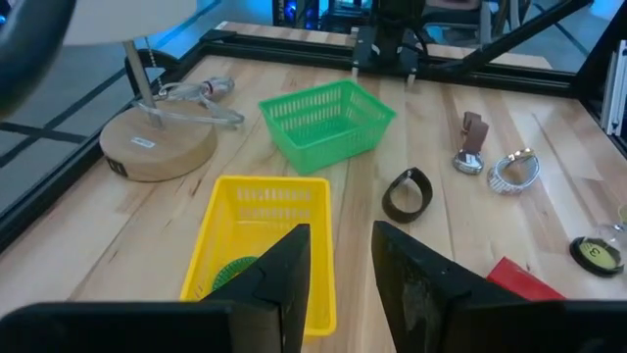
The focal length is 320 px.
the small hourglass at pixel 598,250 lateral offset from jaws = right: 28.7 cm
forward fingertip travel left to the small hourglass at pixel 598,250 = 19.0 cm
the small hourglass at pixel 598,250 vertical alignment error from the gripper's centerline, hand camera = down: 12.8 cm
